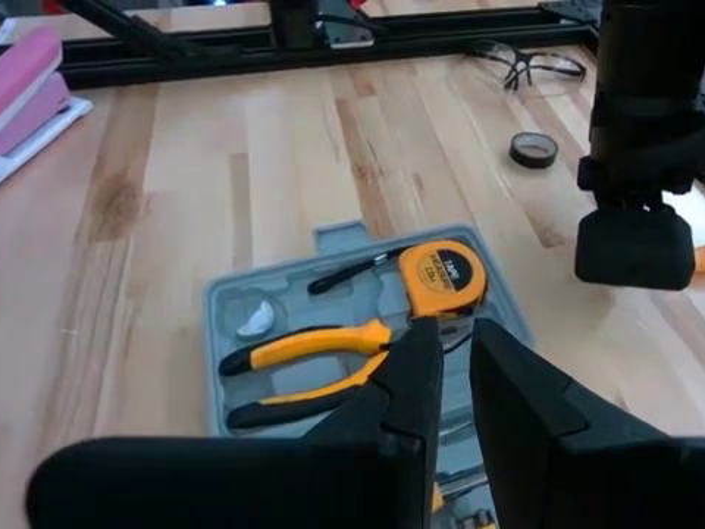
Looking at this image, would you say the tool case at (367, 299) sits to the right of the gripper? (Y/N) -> N
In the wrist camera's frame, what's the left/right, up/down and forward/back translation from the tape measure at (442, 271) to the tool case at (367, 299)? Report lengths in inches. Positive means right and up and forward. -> -2.1, -0.8, 0.0
